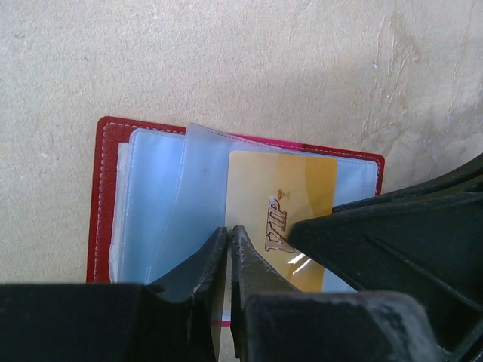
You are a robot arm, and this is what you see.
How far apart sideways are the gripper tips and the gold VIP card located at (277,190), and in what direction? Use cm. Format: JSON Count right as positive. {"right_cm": 2.5}
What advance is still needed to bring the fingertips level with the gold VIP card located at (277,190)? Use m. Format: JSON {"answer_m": 0.019}
